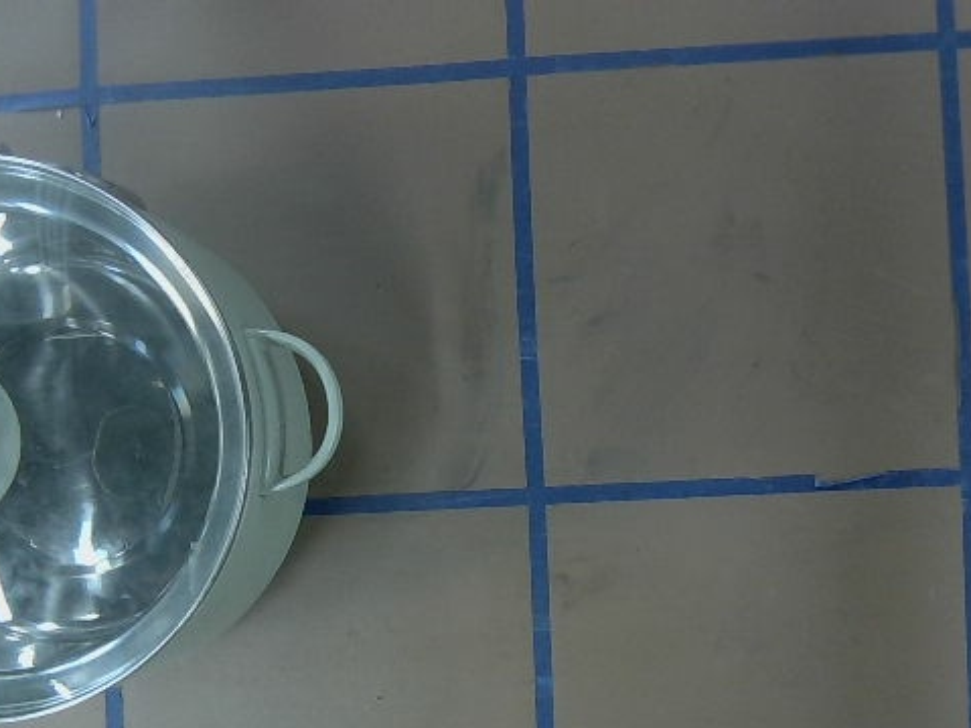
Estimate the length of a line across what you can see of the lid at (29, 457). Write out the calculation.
Real span ≈ 23.6 cm
Opposite edges: (29, 161), (29, 714)
Apparent span = 714 − 161 = 553 px
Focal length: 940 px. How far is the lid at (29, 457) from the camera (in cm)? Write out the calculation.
Depth = focal length × real span ÷ apparent span = 940 × 23.6 ÷ 553 = 40.1 cm
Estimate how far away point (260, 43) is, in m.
0.524
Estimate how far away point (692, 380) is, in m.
0.519
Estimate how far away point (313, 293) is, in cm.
52.5
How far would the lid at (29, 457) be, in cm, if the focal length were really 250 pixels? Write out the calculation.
Depth = focal length × real span ÷ apparent span = 250 × 23.6 ÷ 553 = 10.7 cm
